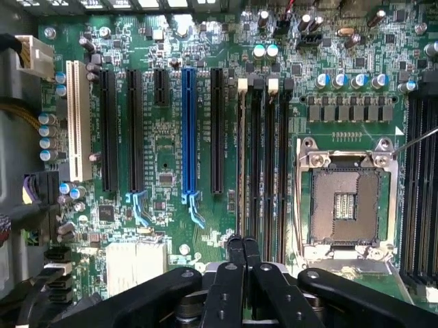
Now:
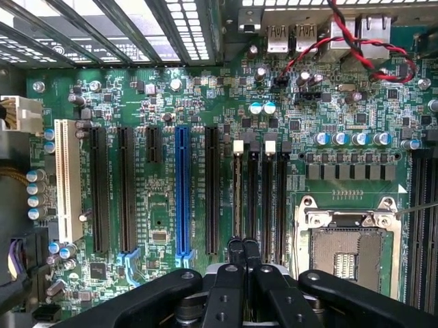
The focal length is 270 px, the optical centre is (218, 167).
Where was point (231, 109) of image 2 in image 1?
[235, 54]
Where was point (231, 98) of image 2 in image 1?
[235, 44]
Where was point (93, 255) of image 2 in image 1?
[102, 198]
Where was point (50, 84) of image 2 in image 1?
[61, 31]
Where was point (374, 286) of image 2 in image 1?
[372, 225]
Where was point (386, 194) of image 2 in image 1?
[383, 136]
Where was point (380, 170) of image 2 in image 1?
[378, 111]
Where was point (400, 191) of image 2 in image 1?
[397, 133]
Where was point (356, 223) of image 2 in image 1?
[355, 164]
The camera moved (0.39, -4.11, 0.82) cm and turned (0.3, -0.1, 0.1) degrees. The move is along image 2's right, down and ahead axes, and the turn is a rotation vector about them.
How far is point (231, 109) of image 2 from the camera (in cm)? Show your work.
Match in image 1: (235, 54)
Lens distortion: small
With the camera's turn undone = (235, 54) rotated by (-0.3, 0.1, -0.1) degrees = (235, 56)
Disparity in y = 56 - 109 = -53 px
Pixels from centre = 56 - 167 = -111 px
Depth = (focal length * move down - pixels from centre * move ahead) / disparity = (270 * (-4.11) - (-111) * 0.82) / (-53) = (-1109.7 - (-91.02)) / (-53) = -1018.68 / (-53) = 19.2 cm
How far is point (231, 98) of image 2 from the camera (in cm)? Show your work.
Match in image 1: (235, 44)
Lens distortion: small
With the camera's turn undone = (235, 44) rotated by (-0.3, 0.1, -0.1) degrees = (235, 46)
Disparity in y = 46 - 98 = -52 px
Pixels from centre = 46 - 167 = -121 px
Depth = (focal length * move down - pixels from centre * move ahead) / disparity = (270 * (-4.11) - (-121) * 0.82) / (-52) = (-1109.7 - (-99.22)) / (-52) = -1010.48 / (-52) = 19.4 cm
